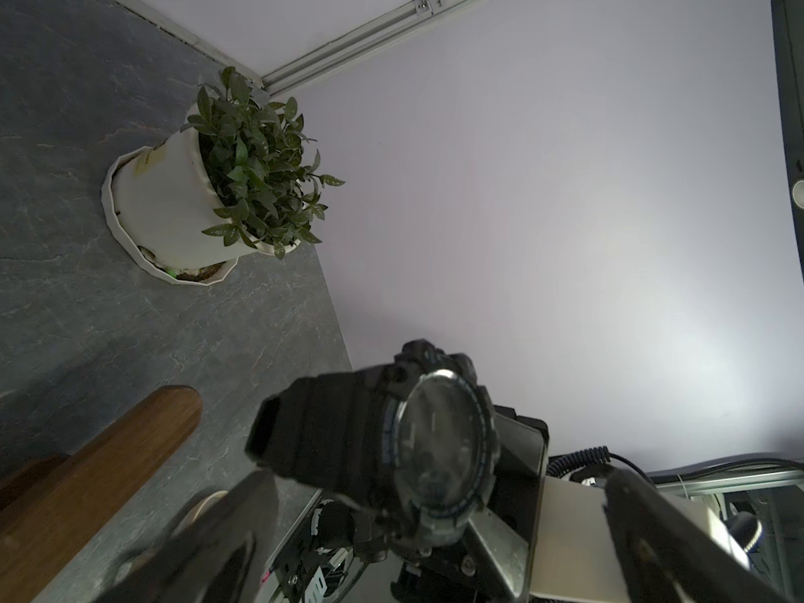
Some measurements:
Q1. Would the white pot at (166,199) be right of centre in a horizontally flipped copy of this image?
A1. Yes

Q2. Moving the white pot at (166,199) the greatest distance sideways to touch a side border, which border, left or right, would it touch?
A2. Right

Q3. To get the plant more centred, should the arm rotate the camera a bit left?
A3. Yes

